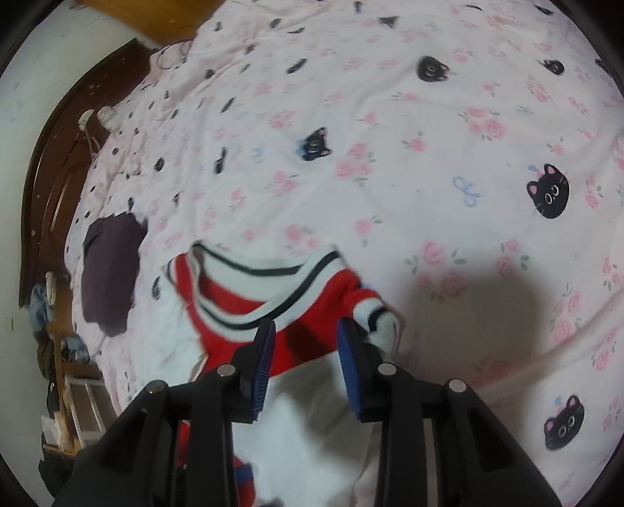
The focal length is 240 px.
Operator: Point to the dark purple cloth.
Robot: (x=111, y=273)
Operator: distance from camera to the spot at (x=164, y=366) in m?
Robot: 0.192 m
